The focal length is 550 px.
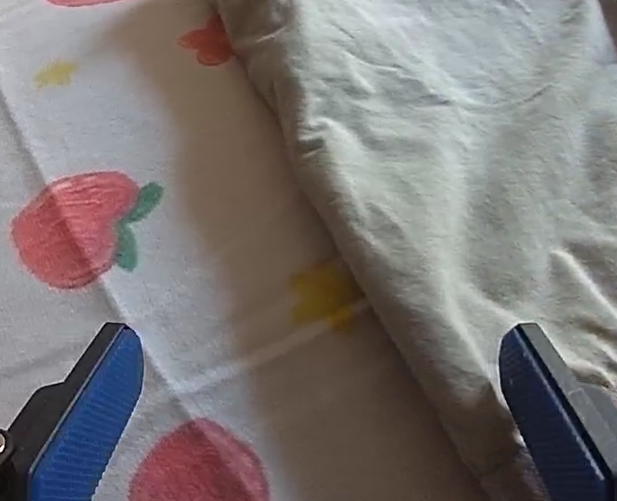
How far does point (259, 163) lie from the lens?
0.193m

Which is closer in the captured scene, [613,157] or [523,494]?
[523,494]

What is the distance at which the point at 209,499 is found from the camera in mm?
124

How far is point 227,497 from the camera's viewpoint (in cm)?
12.4

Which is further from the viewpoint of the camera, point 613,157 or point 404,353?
point 613,157

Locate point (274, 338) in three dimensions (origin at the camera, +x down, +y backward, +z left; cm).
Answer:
(2.4, -15.2, 0.9)

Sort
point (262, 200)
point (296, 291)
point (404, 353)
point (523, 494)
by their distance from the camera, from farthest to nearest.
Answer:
point (262, 200) → point (296, 291) → point (404, 353) → point (523, 494)

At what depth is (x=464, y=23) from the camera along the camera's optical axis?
0.236m

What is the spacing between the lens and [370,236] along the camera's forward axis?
15.3cm

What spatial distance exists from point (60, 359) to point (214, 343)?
0.044m

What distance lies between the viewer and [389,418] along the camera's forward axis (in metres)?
0.139

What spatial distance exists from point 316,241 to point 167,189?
0.054 m

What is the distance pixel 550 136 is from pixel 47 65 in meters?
0.219

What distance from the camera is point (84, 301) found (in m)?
0.155

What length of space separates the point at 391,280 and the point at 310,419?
1.64 inches

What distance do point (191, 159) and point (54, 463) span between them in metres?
0.134

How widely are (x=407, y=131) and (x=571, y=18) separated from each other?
140 mm

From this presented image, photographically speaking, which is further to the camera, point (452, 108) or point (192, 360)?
point (452, 108)

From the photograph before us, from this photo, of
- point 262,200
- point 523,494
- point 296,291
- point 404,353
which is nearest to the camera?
point 523,494

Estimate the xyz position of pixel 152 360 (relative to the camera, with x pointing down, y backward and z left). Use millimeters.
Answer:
(30, -145, 42)

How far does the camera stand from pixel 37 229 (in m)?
0.170

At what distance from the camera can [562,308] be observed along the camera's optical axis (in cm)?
15.0

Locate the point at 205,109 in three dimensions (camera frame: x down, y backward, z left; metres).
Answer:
(-0.054, -0.209, 0.040)
